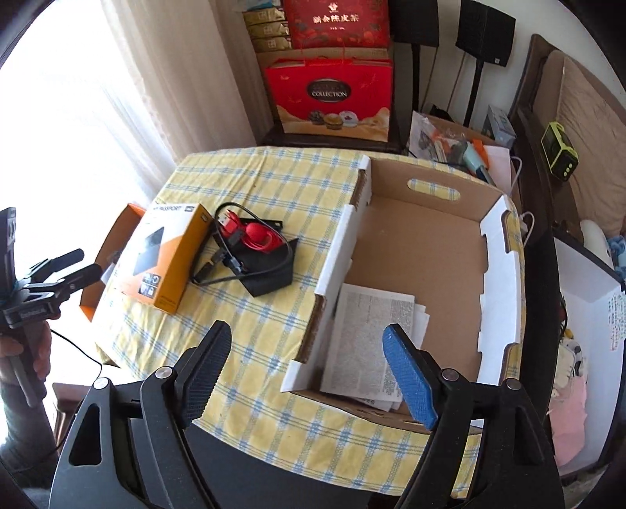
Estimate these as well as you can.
| camera distance difference the point at (x=359, y=94) vs the point at (x=489, y=271) (centimeters) | 28.7 |
| distance from camera to the point at (x=429, y=273) (centimeters) | 23.8 |
| the point at (x=302, y=281) distance from viewpoint (centimeters) | 26.0 |
